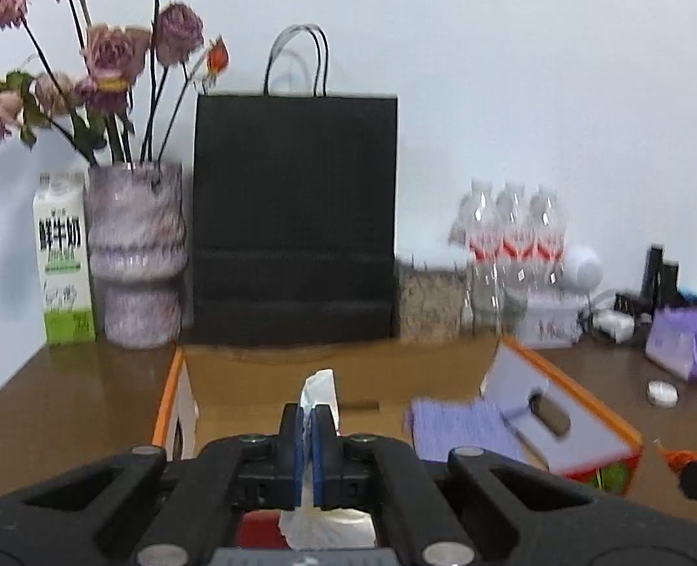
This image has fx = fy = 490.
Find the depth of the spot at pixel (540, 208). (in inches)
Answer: ~29.4 inches
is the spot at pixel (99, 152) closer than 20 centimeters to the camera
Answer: nope
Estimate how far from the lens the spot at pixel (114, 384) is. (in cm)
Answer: ~50.0 centimeters
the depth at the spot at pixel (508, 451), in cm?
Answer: ~40.2 centimeters
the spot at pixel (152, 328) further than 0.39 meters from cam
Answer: yep
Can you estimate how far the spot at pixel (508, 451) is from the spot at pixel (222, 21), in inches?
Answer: ~25.9 inches
